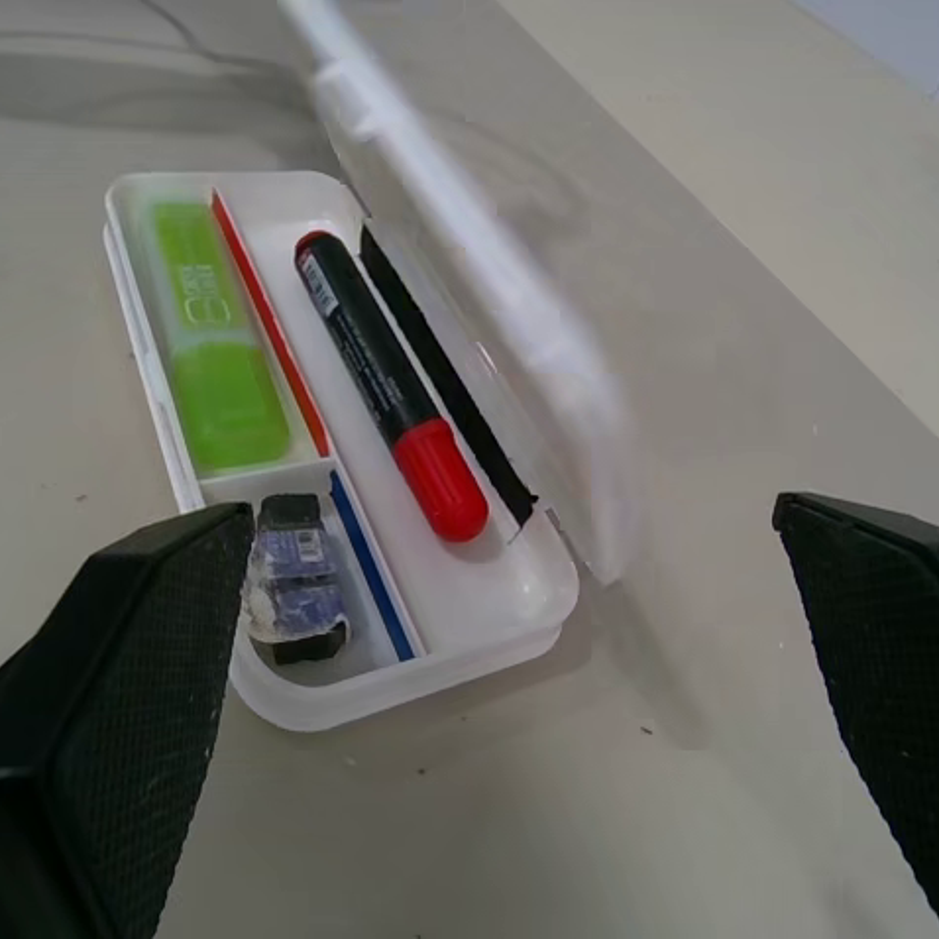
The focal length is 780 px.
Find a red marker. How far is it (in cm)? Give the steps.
Pixel: (411, 423)
Endpoints: (365, 399), (416, 373)
Apparent size = √((416 - 365)² + (399 - 373)²) = 57 px
Physical size ≈ 1.7 cm
Depth = focal length × physical size / apparent size = 780 × 1.7 / 57 = 23.3 cm
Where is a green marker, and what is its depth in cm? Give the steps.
Pixel: (222, 387)
Endpoints: (166, 345), (251, 322)
Apparent size = √((251 - 166)² + (345 - 322)²) = 88 px
Physical size ≈ 2.7 cm
Depth = focal length × physical size / apparent size = 780 × 2.7 / 88 = 23.9 cm
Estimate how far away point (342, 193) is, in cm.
28.8
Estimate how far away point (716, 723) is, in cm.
20.2
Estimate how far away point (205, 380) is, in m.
0.221
